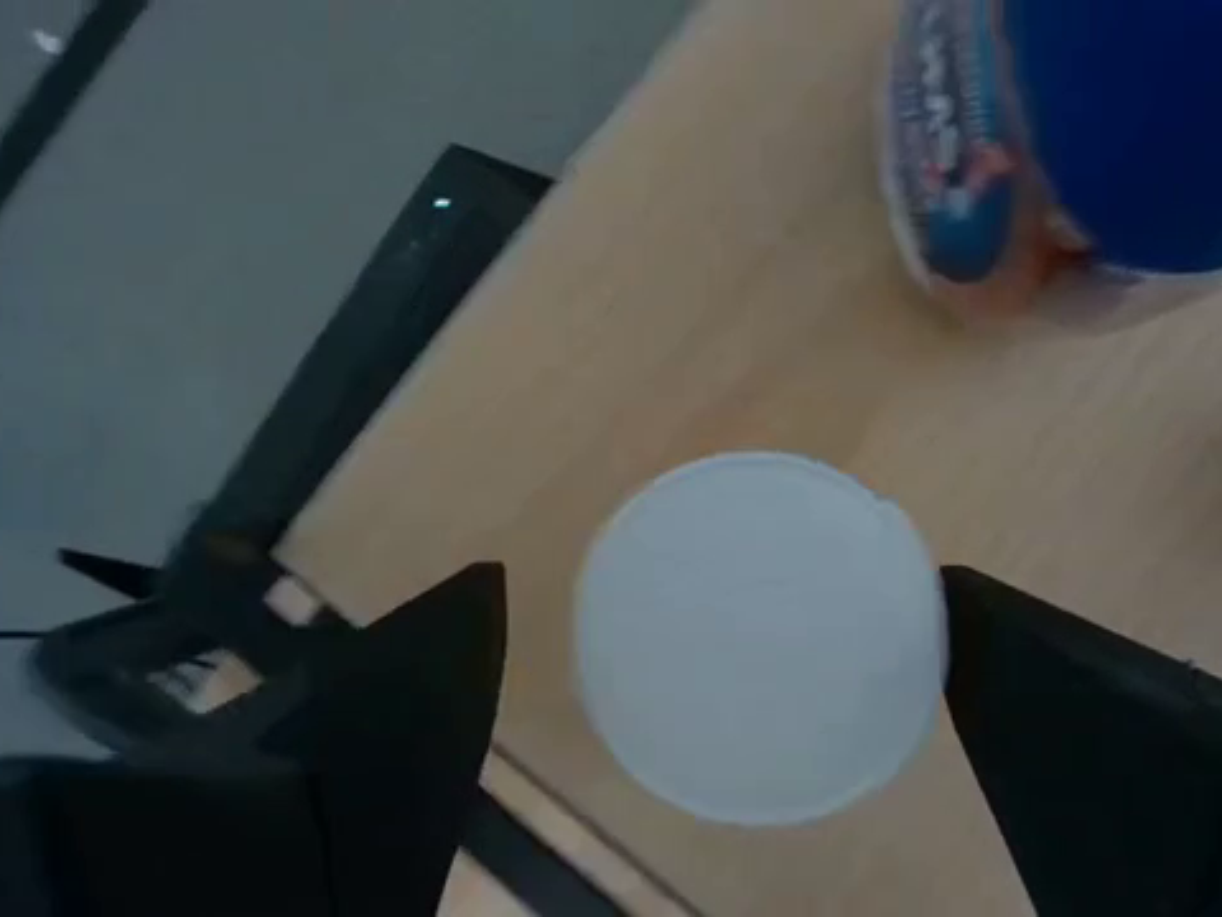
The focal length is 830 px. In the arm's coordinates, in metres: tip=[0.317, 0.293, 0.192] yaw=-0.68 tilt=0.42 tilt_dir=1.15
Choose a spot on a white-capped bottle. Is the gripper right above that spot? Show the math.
White-capped bottle: at (759, 635)
Spot straight below the gripper: (736, 610)
Gap right in the image ~ 0.002 m
Gap up in the image ~ -0.001 m
Image right, in the arm's axes = (cos(yaw), sin(yaw)) = (cos(-0.68), sin(-0.68)) = (0.778, -0.629)
Image up, in the arm's axes = (-sin(yaw), cos(yaw)) = (0.629, 0.778)
Move = gap right * image right + gap up * image up = 0.002 * (0.778, -0.629) + (-0.001) * (0.629, 0.778) = (0.001, -0.002) m
New position = tip + move = (0.317, 0.293) + (0.001, -0.002) = (0.318, 0.291) m
Length of the move = sqrt(0.001**2 + (-0.002)**2) = 0.002 m
Lined up (within 0.02 m)? 0.002 < 0.02, so yes
